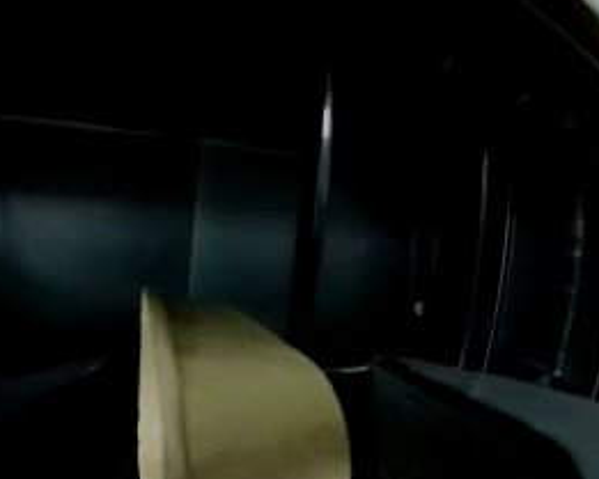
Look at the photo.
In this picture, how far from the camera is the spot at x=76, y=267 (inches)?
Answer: 10.8 in.
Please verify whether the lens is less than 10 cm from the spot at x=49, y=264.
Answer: No.
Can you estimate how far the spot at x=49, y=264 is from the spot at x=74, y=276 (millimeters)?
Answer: 26 mm.
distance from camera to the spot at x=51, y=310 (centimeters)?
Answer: 27.0 cm.
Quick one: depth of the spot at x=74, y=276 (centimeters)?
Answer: 27.5 cm.
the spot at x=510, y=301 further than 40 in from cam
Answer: No.
